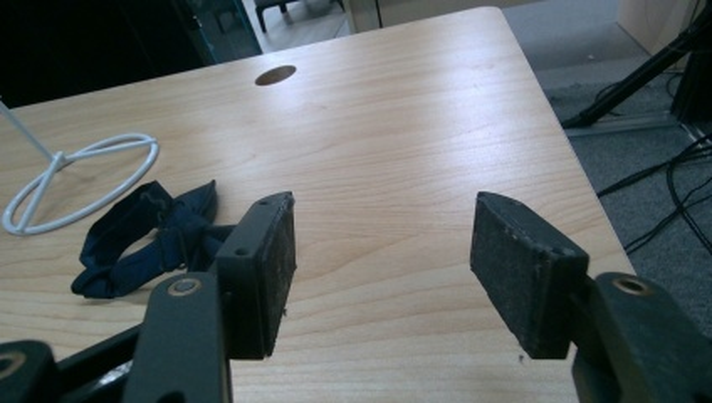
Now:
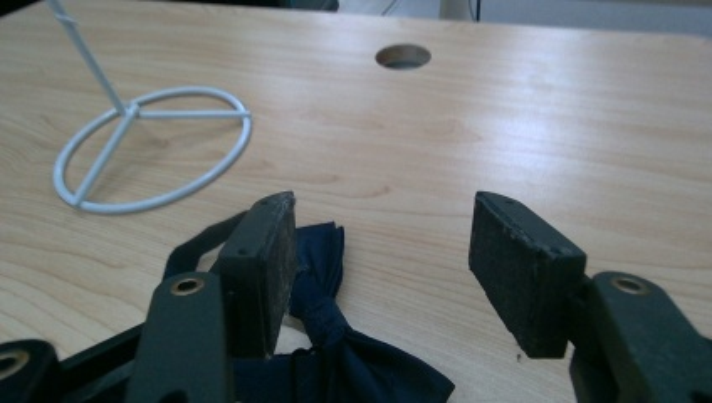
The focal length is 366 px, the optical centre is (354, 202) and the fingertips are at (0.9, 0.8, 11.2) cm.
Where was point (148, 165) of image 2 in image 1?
[78, 195]
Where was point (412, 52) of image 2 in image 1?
[285, 71]
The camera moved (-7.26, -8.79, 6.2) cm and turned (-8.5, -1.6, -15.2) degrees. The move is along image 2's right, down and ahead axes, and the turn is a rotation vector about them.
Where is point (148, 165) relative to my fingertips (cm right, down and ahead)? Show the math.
Match in image 1: (78, 195)
Lens distortion: small
Corrected for the turn = (78, 195) rotated by (8.5, 1.6, 15.2) degrees = (105, 69)
Parallax in y = 69 - 165 = -96 px
Pixels from centre = 69 - 202 = -133 px
Depth = (focal length * move down - pixels from centre * move ahead) / parallax = (366 * (-8.79) - (-133) * 6.2) / (-96) = (-3217.14 - (-824.6)) / (-96) = -2392.54 / (-96) = 24.9 cm
Right of the camera = (x - centre x) * depth / focal length = (148 - 354) * 24.9 / 366 = -14.0 cm
Down from the camera = (y - centre y) * depth / focal length = (165 - 202) * 24.9 / 366 = -2.5 cm
From the fingertips = (right, down, depth) - fingertips = (-14.0, -2.5, 24.9) - (0.9, 0.8, 11.2) = (-14.9, -3.3, 13.7) cm
Between the fingers? no
